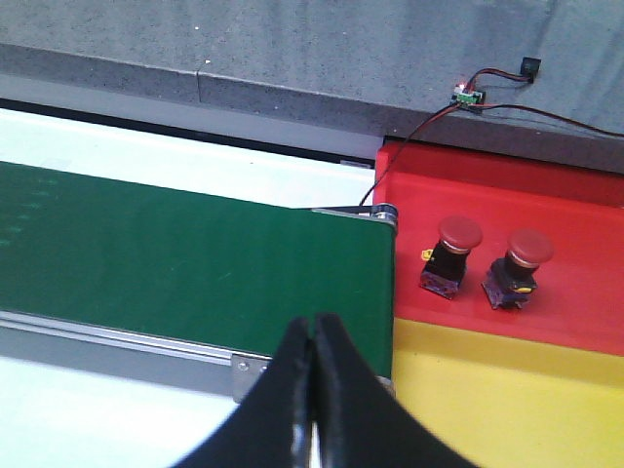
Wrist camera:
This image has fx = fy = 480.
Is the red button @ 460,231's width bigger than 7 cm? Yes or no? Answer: no
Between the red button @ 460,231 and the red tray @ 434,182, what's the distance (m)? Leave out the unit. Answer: 0.175
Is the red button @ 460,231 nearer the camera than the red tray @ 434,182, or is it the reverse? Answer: red button
